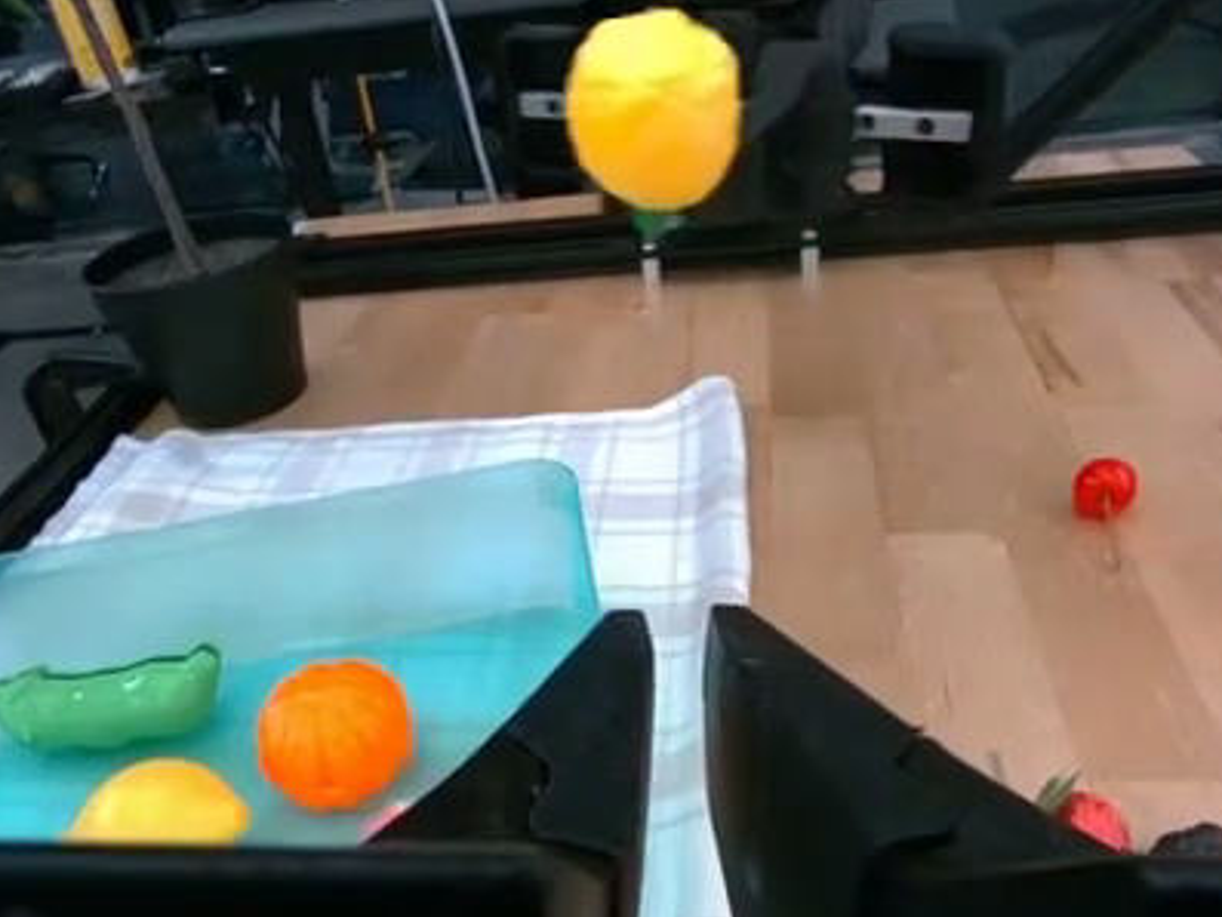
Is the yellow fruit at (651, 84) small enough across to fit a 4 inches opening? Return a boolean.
True
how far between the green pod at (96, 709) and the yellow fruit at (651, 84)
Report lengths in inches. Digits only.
11.4
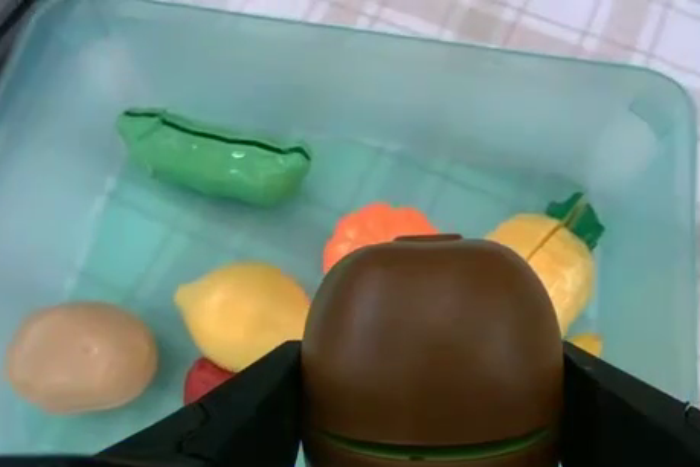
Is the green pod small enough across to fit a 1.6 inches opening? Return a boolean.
True
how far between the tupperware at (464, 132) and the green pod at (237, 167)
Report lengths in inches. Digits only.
4.1
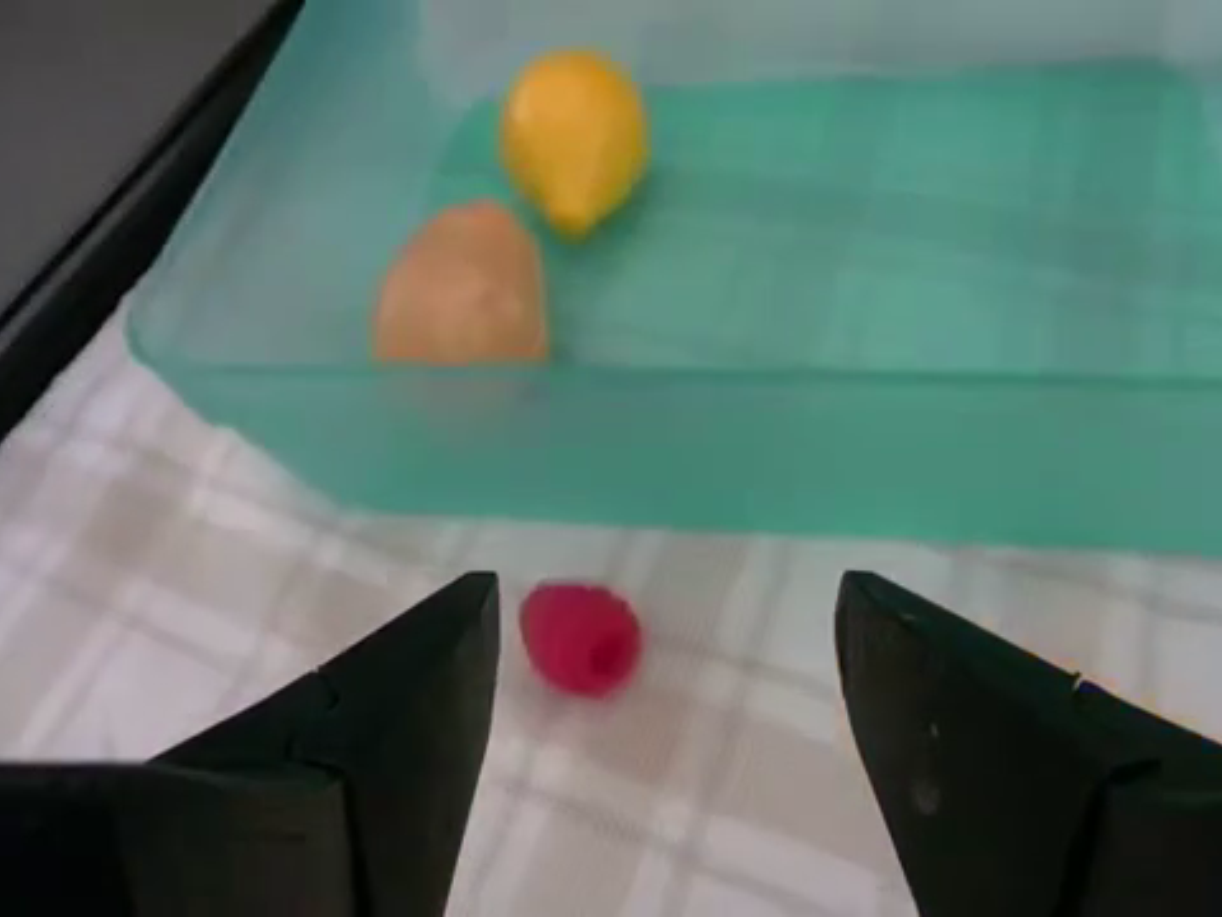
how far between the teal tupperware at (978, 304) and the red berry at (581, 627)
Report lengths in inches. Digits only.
5.2
